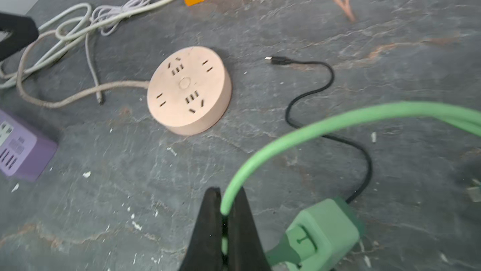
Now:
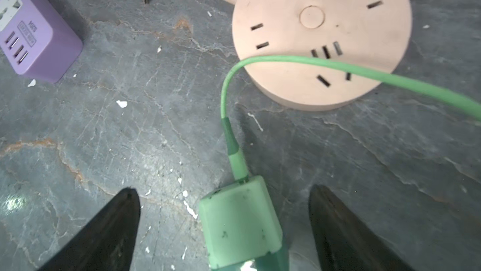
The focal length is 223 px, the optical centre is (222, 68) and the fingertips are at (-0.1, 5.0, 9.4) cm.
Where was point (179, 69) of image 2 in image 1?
[124, 138]
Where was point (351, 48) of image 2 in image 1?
[202, 91]
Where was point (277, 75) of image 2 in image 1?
[170, 116]
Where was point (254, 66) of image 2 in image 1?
[159, 115]
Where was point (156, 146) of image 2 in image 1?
[111, 193]
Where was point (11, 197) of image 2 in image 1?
out of view
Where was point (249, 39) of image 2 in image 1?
[156, 103]
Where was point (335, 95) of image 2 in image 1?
[198, 115]
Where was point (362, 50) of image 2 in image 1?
[207, 90]
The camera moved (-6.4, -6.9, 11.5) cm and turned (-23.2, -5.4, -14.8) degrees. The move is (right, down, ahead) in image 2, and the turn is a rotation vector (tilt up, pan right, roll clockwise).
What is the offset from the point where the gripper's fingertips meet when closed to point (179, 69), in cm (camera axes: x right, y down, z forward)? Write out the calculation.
In image 1: (124, 138)
Lens distortion: small, but non-square pixels can throw off triangulation
Depth ≈ 18.5 cm
Right of the camera = (x - centre x) * depth / focal length = (179 - 222) * 18.5 / 223 = -3.6 cm
Down from the camera = (y - centre y) * depth / focal length = (69 - 68) * 18.5 / 223 = 0.1 cm
From the fingertips = (right, down, depth) - fingertips = (-3.6, 0.1, 18.5) - (-0.1, 5.0, 9.4) = (-3.5, -4.9, 9.1) cm
Between the fingers? no
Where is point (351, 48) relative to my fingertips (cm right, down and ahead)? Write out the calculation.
In image 1: (202, 91)
Lens distortion: small
Without the rotation = (202, 91) rotated by (23.2, 5.4, 14.8) degrees = (229, -4)
Parallax in x = 229 - 351 = -122 px
Pixels from centre = 229 - 222 = 7 px
Depth = (focal length * move right - pixels from centre * move ahead) / parallax = (223 * (-6.4) - 7 * 11.5) / (-122) = (-1427.2 - 80.5) / (-122) = -1507.7 / (-122) = 12.4 cm
Right of the camera = (x - centre x) * depth / focal length = (351 - 222) * 12.4 / 223 = 7.2 cm
Down from the camera = (y - centre y) * depth / focal length = (48 - 68) * 12.4 / 223 = -1.1 cm
From the fingertips = (right, down, depth) - fingertips = (7.2, -1.1, 12.4) - (-0.1, 5.0, 9.4) = (7.3, -6.1, 3.0) cm
Between the fingers? no
